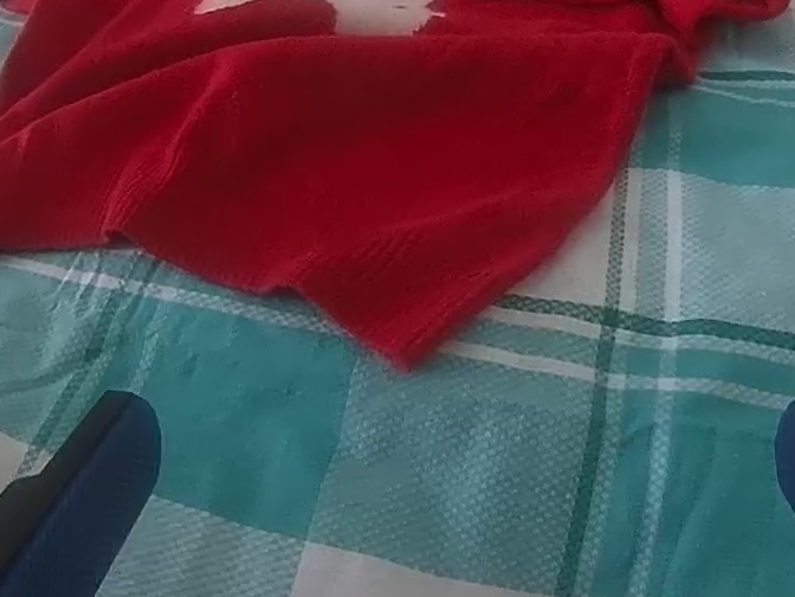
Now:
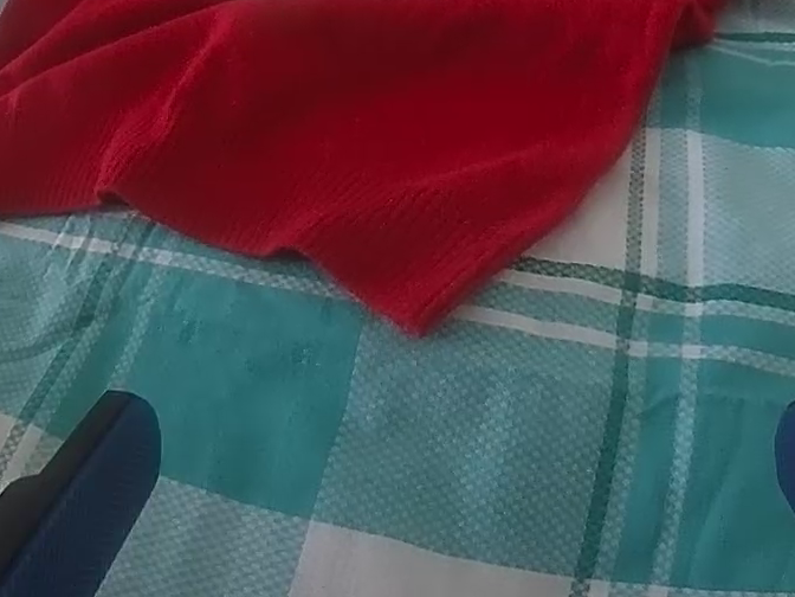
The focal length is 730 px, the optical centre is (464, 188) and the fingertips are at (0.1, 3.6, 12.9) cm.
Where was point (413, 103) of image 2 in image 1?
[404, 146]
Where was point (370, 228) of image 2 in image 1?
[363, 268]
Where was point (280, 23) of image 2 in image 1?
[279, 66]
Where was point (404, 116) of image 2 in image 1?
[395, 159]
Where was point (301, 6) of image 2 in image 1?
[298, 51]
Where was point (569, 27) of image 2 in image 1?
[553, 72]
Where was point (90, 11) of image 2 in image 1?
[95, 52]
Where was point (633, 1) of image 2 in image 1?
[615, 45]
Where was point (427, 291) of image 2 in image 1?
[415, 328]
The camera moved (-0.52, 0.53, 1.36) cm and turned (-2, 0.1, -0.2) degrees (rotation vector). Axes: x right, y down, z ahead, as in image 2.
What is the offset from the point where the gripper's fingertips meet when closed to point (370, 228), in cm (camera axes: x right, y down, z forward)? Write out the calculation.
Same point in image 1: (363, 268)
Lens distortion: too large to triangulate
Estimated depth ≈ 22.4 cm
Right of the camera = (x - centre x) × depth / focal length = (370 - 464) × 22.4 / 730 = -2.9 cm
Down from the camera = (y - centre y) × depth / focal length = (228 - 188) × 22.4 / 730 = 1.2 cm
From the fingertips = (right, down, depth) - fingertips = (-2.9, 1.2, 22.4) - (0.1, 3.6, 12.9) = (-3.0, -2.4, 9.5) cm
Would the fingertips close on that exact spot? no
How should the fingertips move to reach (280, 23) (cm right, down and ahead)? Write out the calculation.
Same point in image 1: (279, 66)
Lens distortion: too large to triangulate
Estimated depth ≈ 27.2 cm
Right of the camera ≈ -7.1 cm
Down from the camera ≈ -6.4 cm
From the fingertips = (right, down, depth) - fingertips = (-7.1, -6.4, 27.2) - (0.1, 3.6, 12.9) = (-7.2, -10.0, 14.3) cm
Would the fingertips close on that exact spot? no
